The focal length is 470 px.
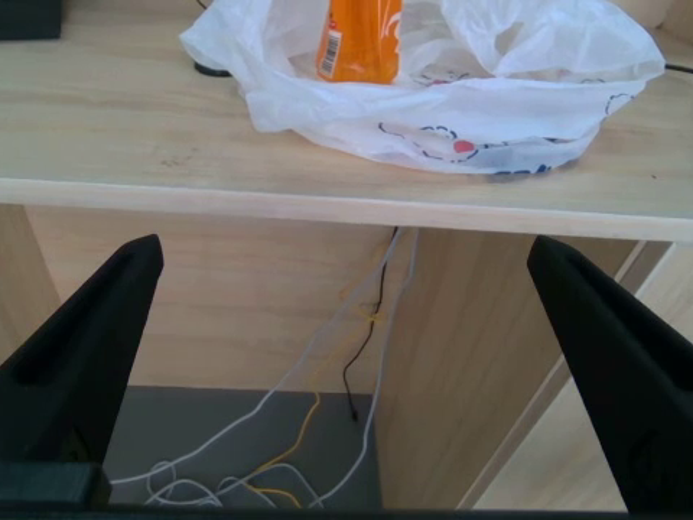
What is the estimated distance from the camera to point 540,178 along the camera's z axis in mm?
330

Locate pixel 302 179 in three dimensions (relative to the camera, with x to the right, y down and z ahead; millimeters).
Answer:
(-28, -50, 295)

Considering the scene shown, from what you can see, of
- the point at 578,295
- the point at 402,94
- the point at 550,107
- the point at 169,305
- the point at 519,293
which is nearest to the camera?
the point at 578,295

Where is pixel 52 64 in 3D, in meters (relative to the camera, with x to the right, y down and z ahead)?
(-0.259, -0.173, 0.393)

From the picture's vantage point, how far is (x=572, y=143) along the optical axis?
337mm

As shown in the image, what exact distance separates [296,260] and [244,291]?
140 millimetres

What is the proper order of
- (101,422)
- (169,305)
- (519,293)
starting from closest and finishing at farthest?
(101,422) → (519,293) → (169,305)

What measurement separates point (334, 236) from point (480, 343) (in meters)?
0.378

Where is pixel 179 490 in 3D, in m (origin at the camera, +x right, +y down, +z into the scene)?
(-0.373, 0.516, 1.009)

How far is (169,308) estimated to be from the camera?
997 millimetres

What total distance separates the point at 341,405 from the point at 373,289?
386 mm

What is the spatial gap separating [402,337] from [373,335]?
13.0 centimetres

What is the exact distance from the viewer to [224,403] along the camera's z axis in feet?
3.757

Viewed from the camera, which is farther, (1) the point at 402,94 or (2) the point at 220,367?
(2) the point at 220,367

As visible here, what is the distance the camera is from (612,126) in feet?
1.364

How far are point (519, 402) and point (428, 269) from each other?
0.324 meters

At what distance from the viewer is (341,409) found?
3.838 feet

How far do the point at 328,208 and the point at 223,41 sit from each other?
0.126 meters

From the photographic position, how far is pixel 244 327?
1.033m

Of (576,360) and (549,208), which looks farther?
(549,208)

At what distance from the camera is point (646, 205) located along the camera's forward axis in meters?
0.320

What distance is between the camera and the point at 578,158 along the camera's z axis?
360 mm

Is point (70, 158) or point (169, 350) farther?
point (169, 350)
